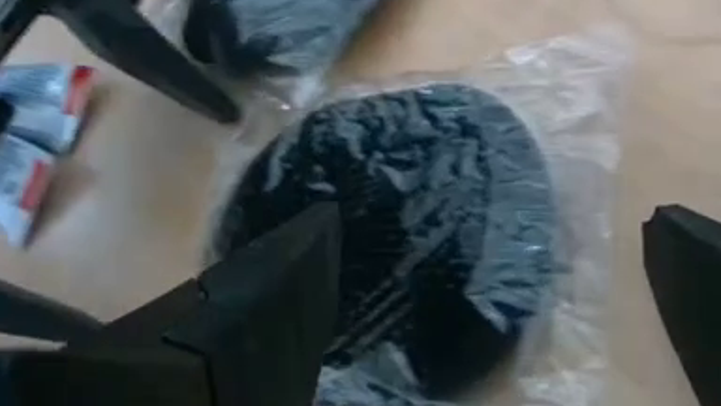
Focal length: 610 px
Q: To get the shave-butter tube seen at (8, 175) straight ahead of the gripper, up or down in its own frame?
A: down
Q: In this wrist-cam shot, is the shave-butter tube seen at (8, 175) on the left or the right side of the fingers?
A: left
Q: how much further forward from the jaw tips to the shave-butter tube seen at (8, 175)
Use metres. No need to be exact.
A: 0.10
